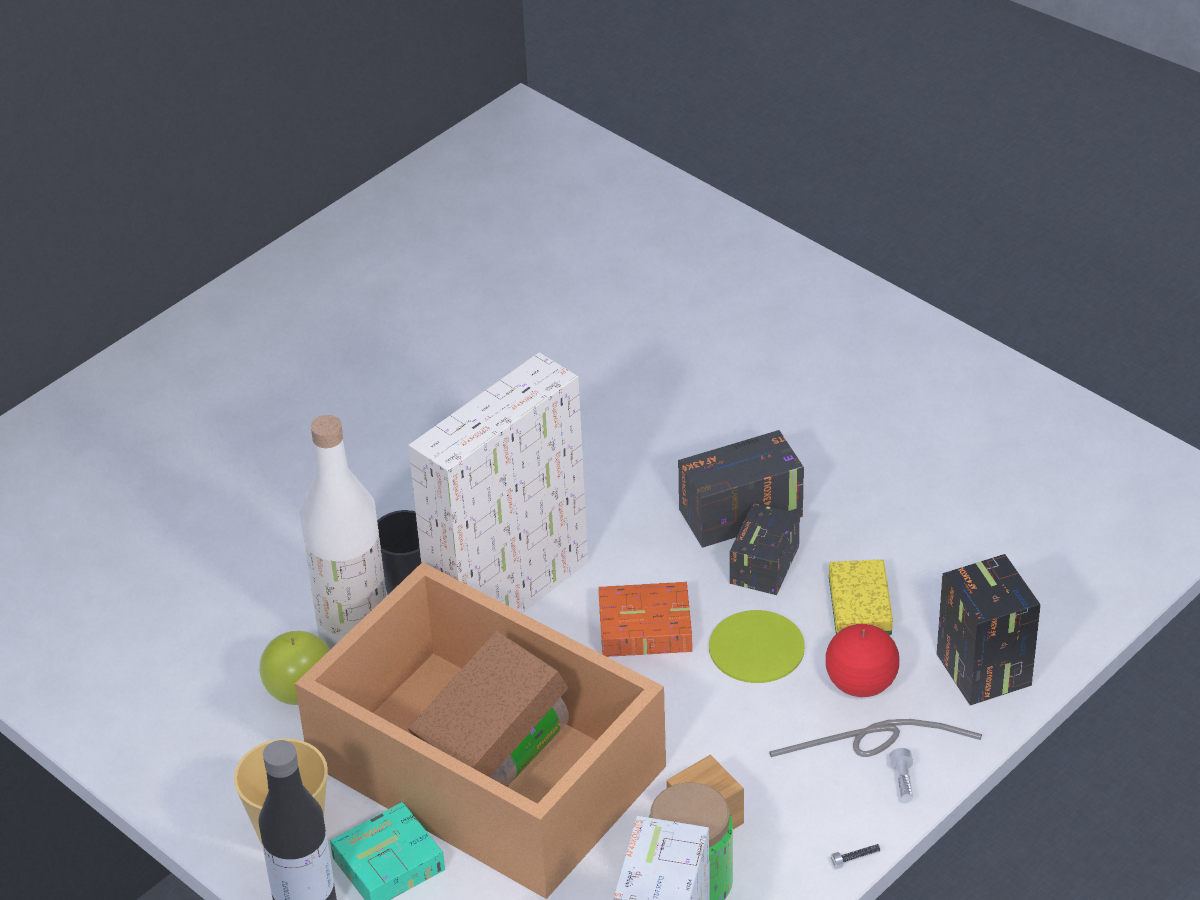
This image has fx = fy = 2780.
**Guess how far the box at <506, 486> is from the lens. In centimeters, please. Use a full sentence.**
From the lens, the box at <506, 486> is about 280 cm away.

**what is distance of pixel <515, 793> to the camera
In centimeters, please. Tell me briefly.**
The camera is separated from pixel <515, 793> by 260 cm.

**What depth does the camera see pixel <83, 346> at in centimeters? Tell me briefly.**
The range from the camera to pixel <83, 346> is 324 cm.

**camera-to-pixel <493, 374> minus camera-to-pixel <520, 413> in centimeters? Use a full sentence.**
How much farther pixel <493, 374> is than pixel <520, 413> from the camera: 45 cm.

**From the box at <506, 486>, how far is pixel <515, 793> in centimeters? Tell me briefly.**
Straight-line distance, the box at <506, 486> to pixel <515, 793>: 35 cm.

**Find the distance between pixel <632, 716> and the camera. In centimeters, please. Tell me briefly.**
The camera's distance to pixel <632, 716> comes out to 267 cm.

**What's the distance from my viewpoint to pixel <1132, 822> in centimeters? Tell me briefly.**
Pixel <1132, 822> sits 388 cm from the camera.

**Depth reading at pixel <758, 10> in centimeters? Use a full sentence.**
In this image, the depth of pixel <758, 10> is roughly 534 cm.

